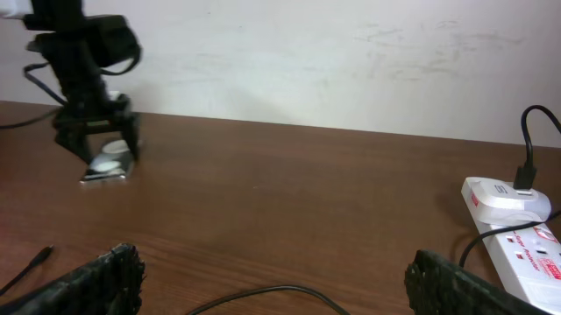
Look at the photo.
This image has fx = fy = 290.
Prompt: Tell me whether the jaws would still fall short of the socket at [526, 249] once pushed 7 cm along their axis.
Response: Yes.

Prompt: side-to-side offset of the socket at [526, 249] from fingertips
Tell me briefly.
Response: Should be 24.8 cm right.

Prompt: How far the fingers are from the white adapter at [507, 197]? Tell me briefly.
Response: Around 32.5 cm to the white adapter at [507, 197].

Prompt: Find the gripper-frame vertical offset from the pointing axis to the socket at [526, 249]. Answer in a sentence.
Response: In the gripper's frame, the vertical correction needed to align with the socket at [526, 249] is 13.1 cm down.

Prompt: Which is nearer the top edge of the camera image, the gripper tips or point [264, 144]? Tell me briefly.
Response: Point [264, 144] is nearer the top of the camera image than the gripper tips.

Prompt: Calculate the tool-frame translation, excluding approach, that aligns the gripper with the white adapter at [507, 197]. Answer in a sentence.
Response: Move the gripper 24.6 cm right and 9.5 cm down.

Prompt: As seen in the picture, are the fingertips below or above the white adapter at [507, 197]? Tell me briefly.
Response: In the picture, the fingertips are below the white adapter at [507, 197].

